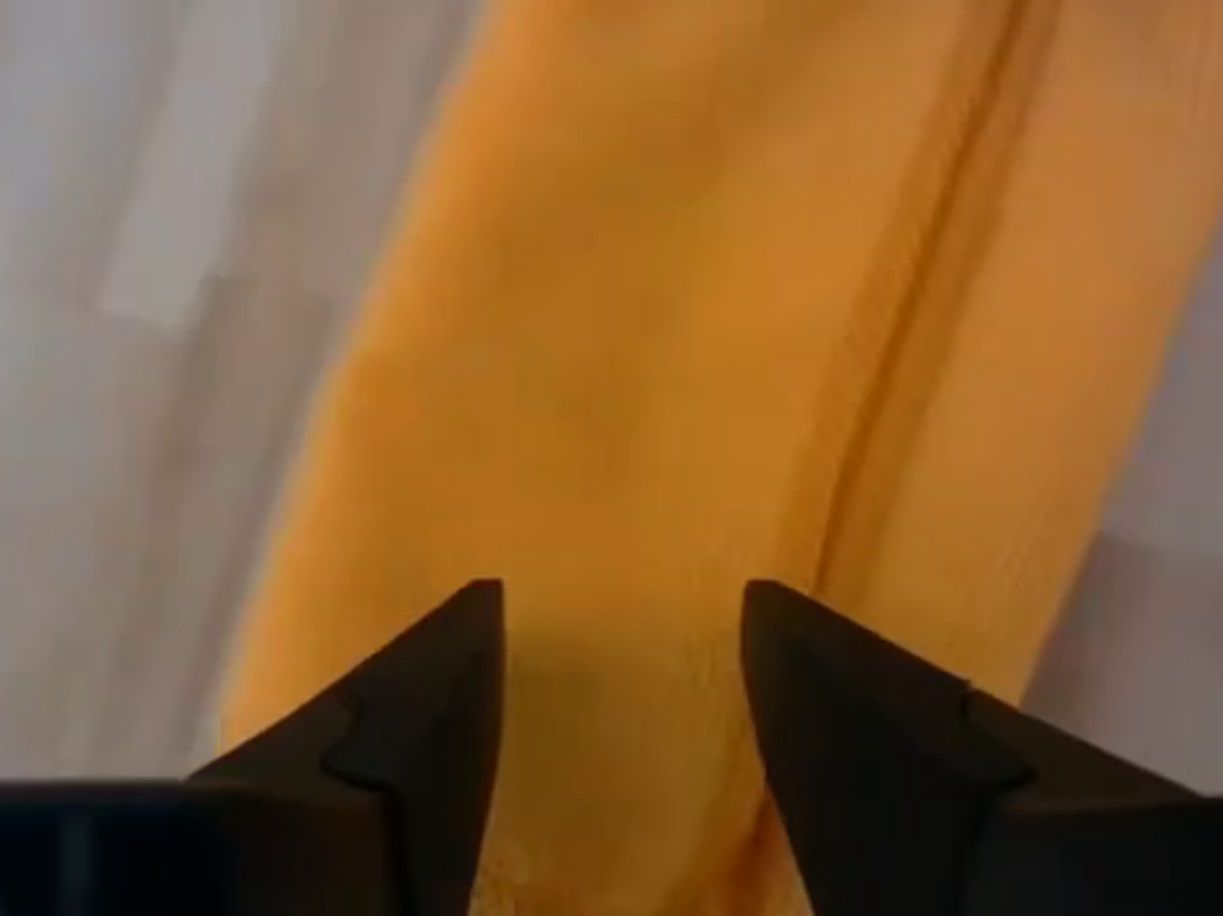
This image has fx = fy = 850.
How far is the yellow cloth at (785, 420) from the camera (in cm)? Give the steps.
Physical span ~ 11.7 cm
Endpoints: (384, 261), (1086, 541)
Span in pixels = sqrt((1086 - 384)**2 + (541 - 261)**2) = 756 px
Distance from the camera = focal length * physical span / span in pixels = 850 * 11.7 / 756 = 13.2 cm
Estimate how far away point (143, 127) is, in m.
0.16
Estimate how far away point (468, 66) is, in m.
0.15
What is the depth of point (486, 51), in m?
0.14
